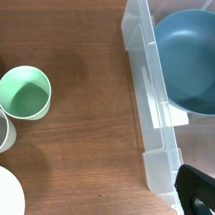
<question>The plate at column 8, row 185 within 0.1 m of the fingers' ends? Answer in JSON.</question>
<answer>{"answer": false}</answer>
